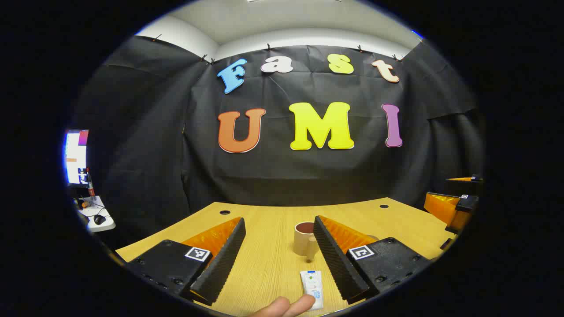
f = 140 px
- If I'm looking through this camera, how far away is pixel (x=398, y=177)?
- 0.649 m.
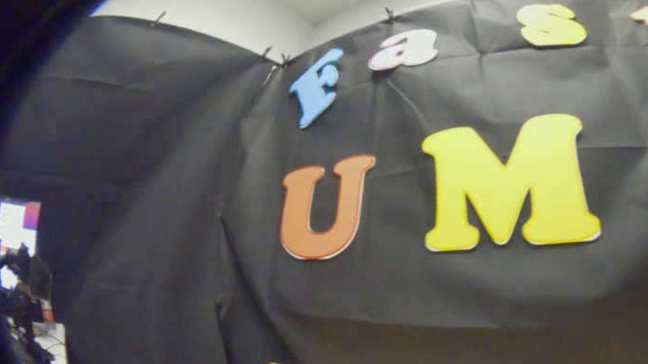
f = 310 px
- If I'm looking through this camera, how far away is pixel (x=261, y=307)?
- 0.927 m.
